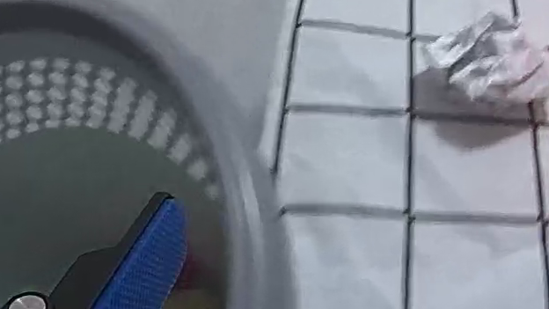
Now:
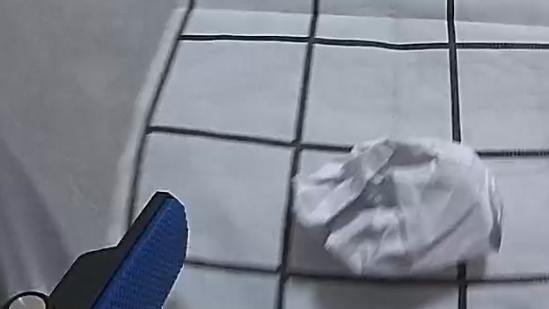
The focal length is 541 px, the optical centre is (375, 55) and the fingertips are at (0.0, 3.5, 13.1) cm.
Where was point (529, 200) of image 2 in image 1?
out of view
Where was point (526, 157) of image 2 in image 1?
out of view
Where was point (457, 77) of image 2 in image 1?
out of view
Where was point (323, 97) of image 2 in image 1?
[425, 7]
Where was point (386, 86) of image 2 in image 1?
[469, 1]
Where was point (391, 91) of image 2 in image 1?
[472, 5]
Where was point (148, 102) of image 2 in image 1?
[295, 6]
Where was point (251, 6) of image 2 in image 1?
out of view
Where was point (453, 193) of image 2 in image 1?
[530, 50]
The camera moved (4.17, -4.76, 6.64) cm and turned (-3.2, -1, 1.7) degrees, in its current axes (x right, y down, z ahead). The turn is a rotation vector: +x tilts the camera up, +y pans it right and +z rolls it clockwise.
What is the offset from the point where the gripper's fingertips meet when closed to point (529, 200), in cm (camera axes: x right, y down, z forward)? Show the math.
In image 1: out of view, so can't triangulate
Depth by eye ≈ 14.8 cm
Right of the camera ≈ 4.4 cm
Down from the camera ≈ 4.2 cm
Offset = (right, down, depth) - fingertips = (4.4, 4.2, 14.8) - (0.0, 3.5, 13.1) = (4.4, 0.7, 1.7) cm
Would the fingertips close on that exact spot? maybe
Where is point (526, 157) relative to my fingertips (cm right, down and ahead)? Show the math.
In image 1: out of view, so can't triangulate
Depth by eye ≈ 15.6 cm
Right of the camera ≈ 4.5 cm
Down from the camera ≈ 3.0 cm
Offset = (right, down, depth) - fingertips = (4.5, 3.0, 15.6) - (0.0, 3.5, 13.1) = (4.5, -0.5, 2.5) cm
Would the fingertips close on that exact spot? no
